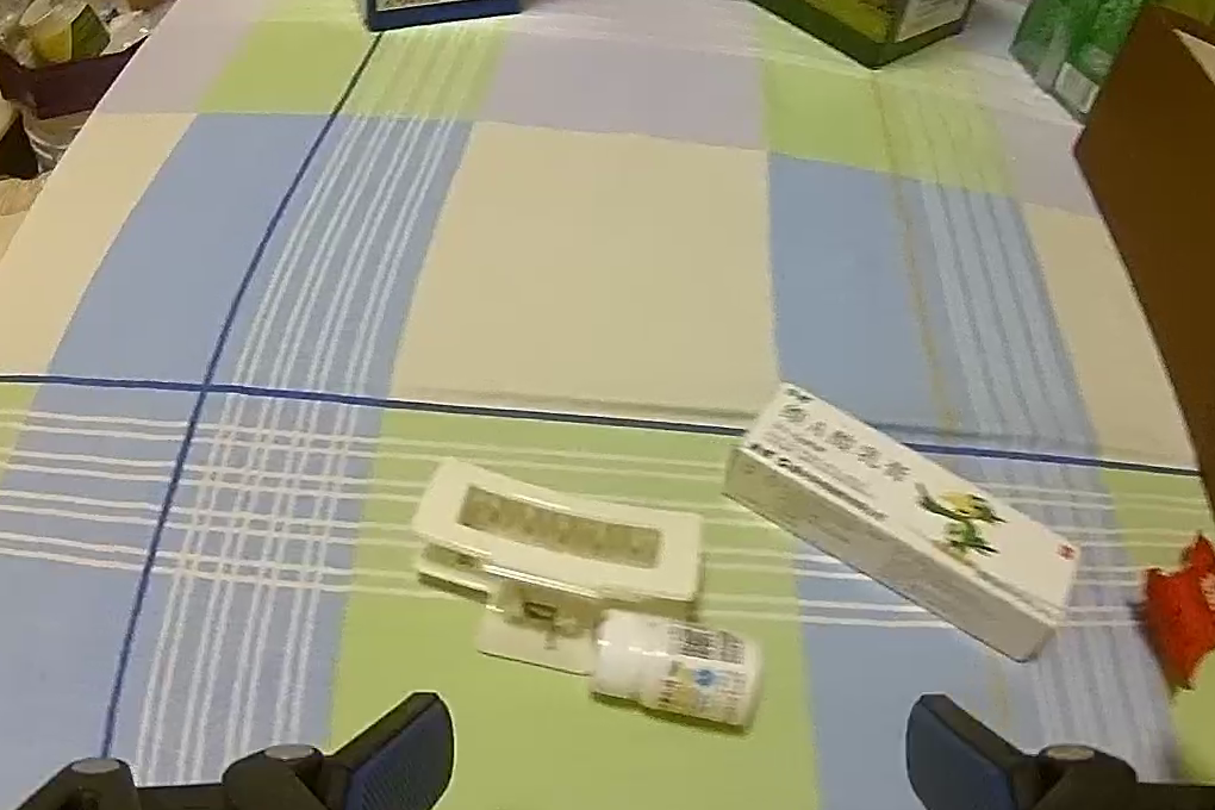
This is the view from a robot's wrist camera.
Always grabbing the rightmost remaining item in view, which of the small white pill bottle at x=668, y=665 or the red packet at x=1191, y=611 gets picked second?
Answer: The small white pill bottle.
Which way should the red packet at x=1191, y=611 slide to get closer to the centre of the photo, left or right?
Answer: Left.
